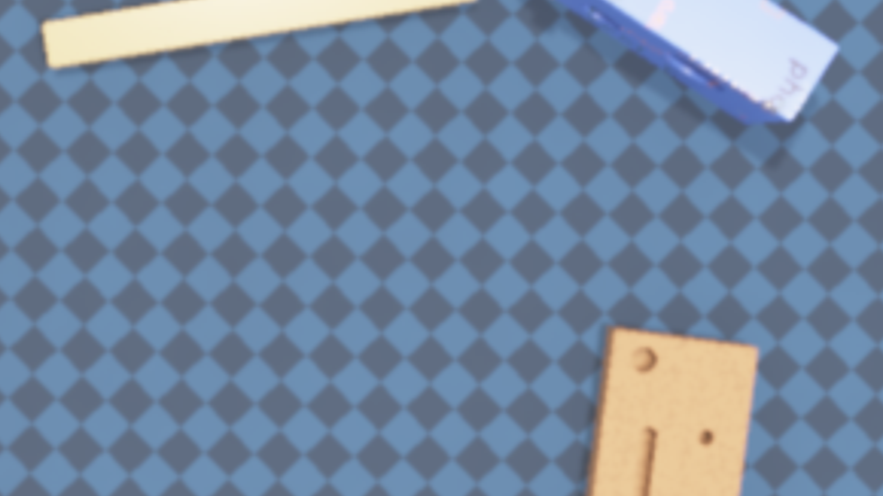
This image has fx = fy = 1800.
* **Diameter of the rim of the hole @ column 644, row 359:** 0.4 in
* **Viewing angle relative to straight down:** 5°
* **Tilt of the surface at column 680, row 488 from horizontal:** 0°
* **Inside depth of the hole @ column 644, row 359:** 0.4 in
